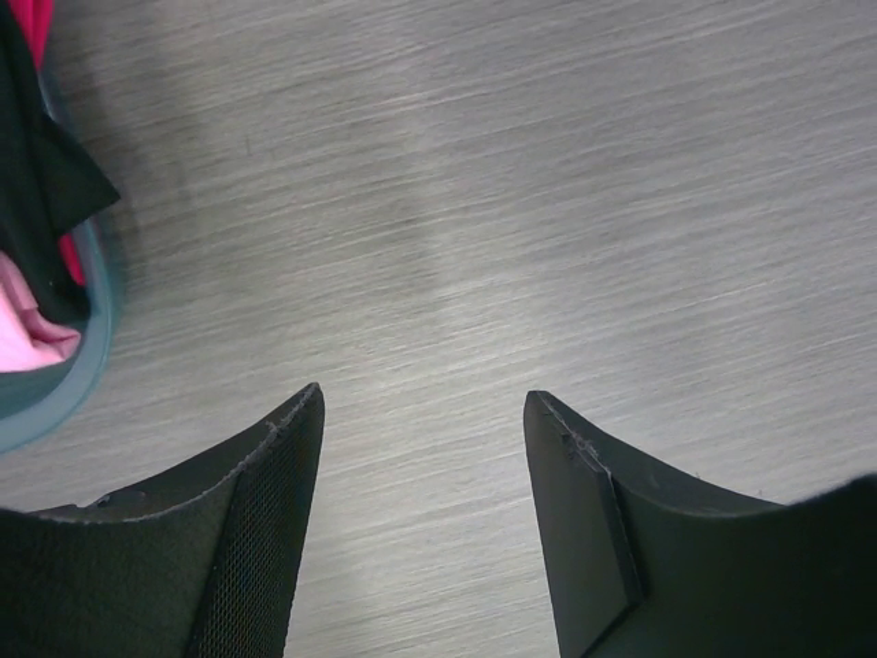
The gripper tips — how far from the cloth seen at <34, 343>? 21.5 centimeters.
